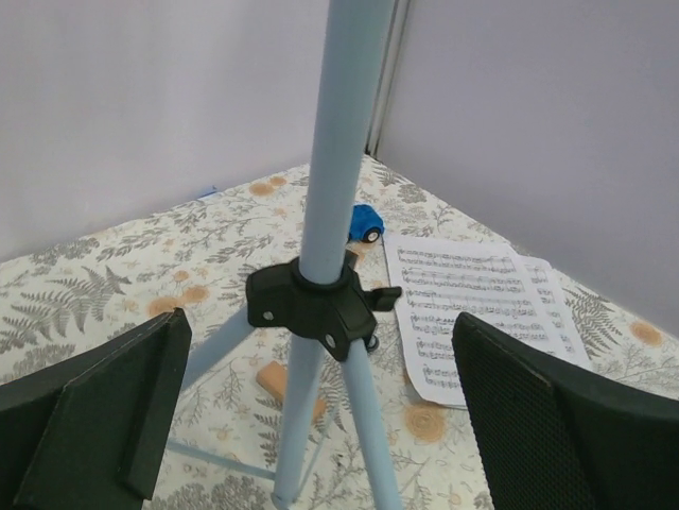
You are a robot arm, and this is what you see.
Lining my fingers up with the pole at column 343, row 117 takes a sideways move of 0.9 cm to the right.
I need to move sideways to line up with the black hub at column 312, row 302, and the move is 0.3 cm to the left.
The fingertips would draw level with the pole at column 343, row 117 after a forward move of 5.9 cm.
